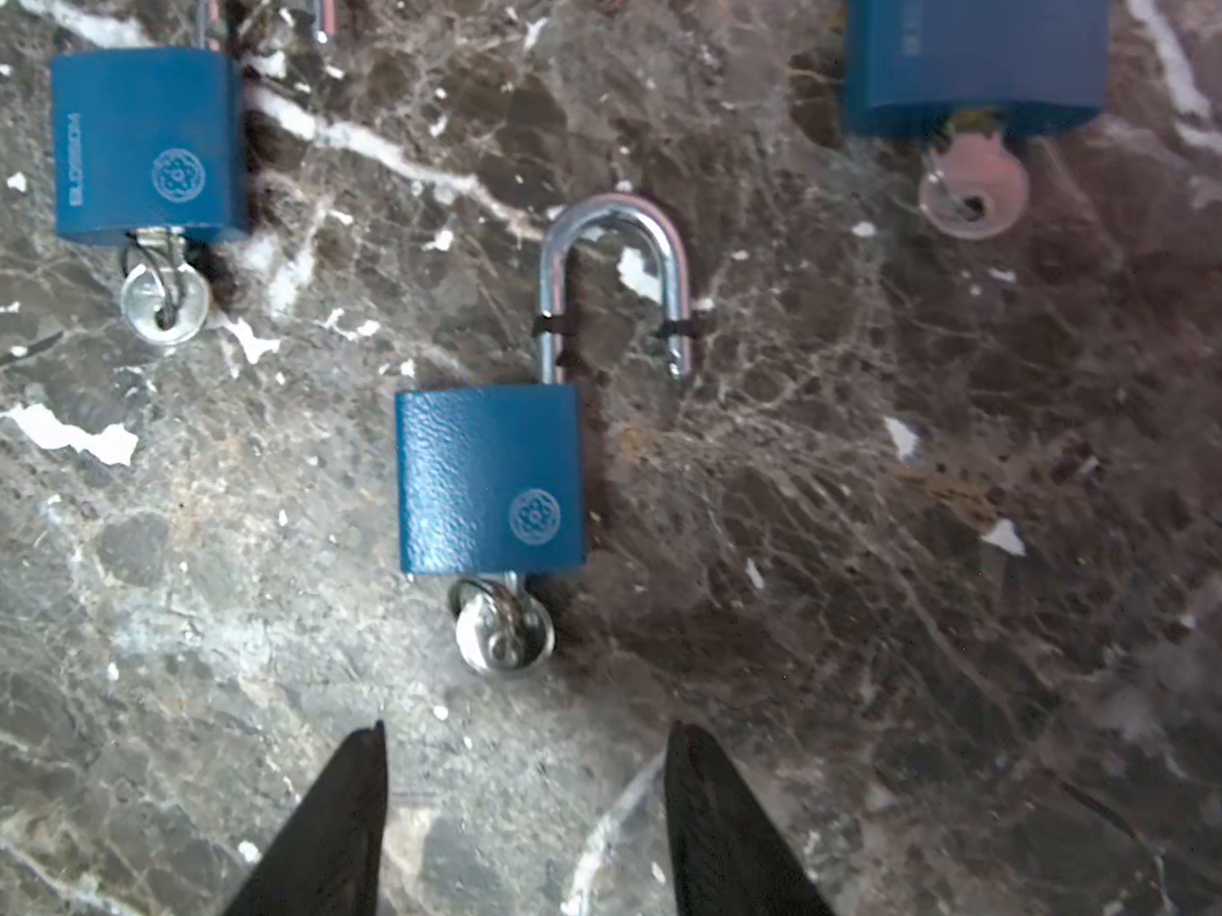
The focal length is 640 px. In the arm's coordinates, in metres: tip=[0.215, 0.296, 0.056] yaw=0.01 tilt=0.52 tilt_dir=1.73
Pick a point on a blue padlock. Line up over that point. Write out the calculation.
Blue padlock: pixel (487, 446)
Where the gripper would land: (530, 665)
Gap right in the picture ≈ -0.008 m
Gap up in the picture ≈ 0.043 m
Picture right, in the arm's axes = (cos(yaw), sin(yaw)) = (cos(0.01), sin(0.01)) = (1.000, 0.010)
Picture up, in the arm's axes = (-sin(yaw), cos(yaw)) = (-0.010, 1.000)
Move = gap right · picture right + gap up · picture up = -0.008 · (1.000, 0.010) + 0.043 · (-0.010, 1.000) = (-0.008, 0.043) m
Target = tip + move = (0.215, 0.296) + (-0.008, 0.043) = (0.207, 0.339) m
Distance to move = √((-0.008)² + 0.043²) = 0.044 m
Already lined up (within 0.02 m)? 0.044 ≥ 0.02, so no
